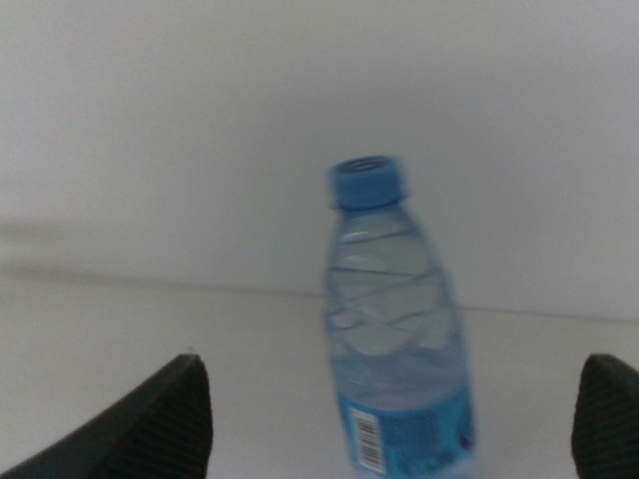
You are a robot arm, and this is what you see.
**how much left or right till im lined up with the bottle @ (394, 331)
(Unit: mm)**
9 right

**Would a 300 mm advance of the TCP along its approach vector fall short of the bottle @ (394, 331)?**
no

